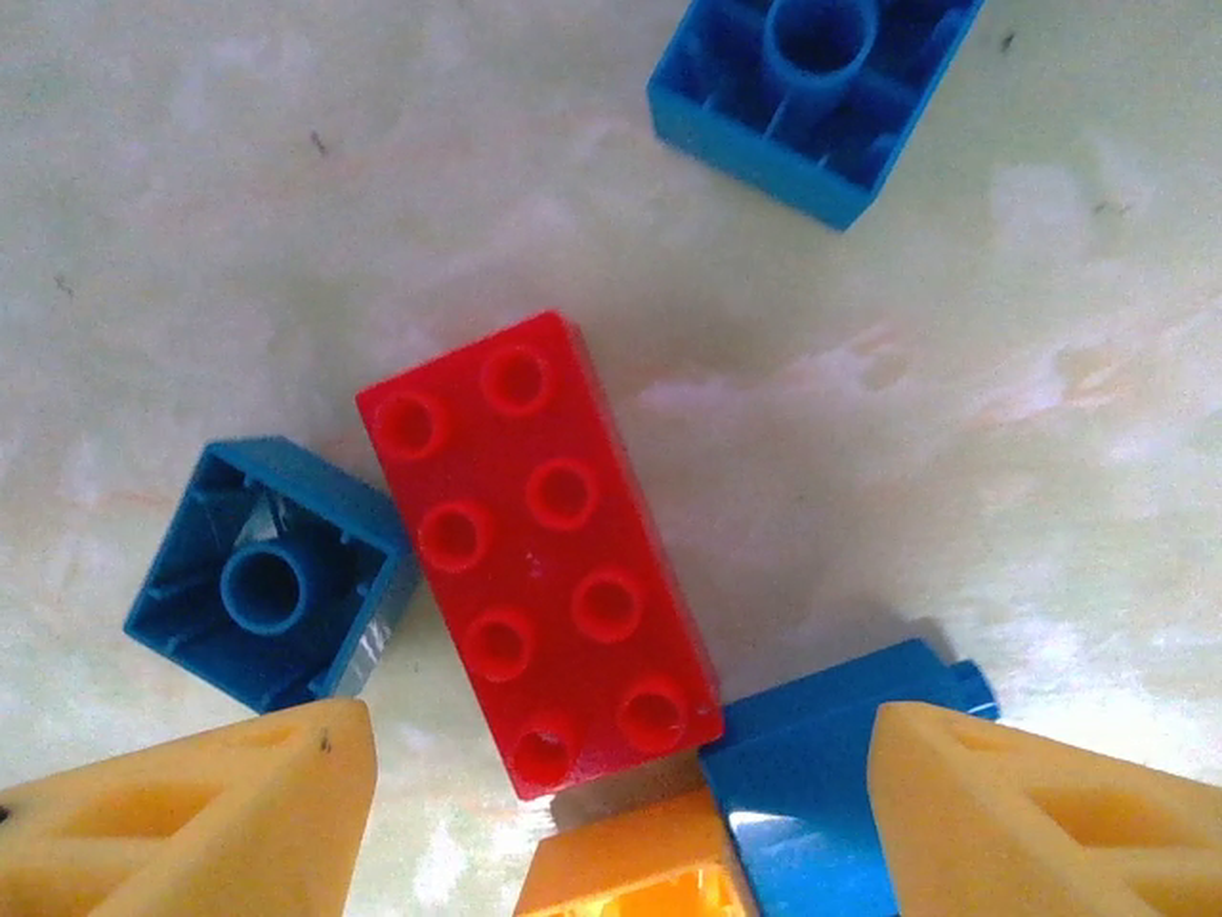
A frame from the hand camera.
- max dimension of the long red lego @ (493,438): 6.0 cm
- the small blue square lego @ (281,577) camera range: 11.7 cm
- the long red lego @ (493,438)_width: 3.1 cm
